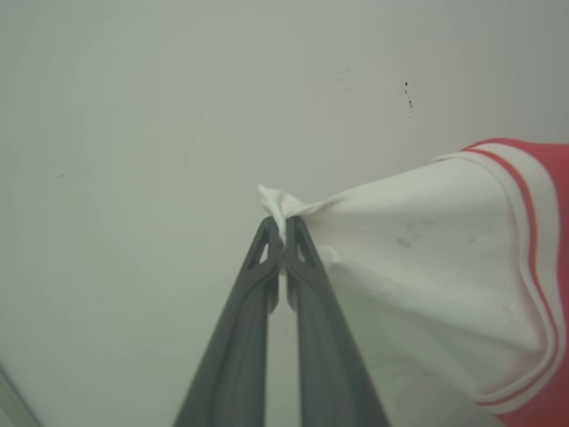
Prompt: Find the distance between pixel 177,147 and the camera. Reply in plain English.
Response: Estimated at 16.5 in.

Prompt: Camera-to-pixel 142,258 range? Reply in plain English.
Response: Pixel 142,258 sits about 17.3 in away.

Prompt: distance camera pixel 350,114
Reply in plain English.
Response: Depth: 17.0 in.

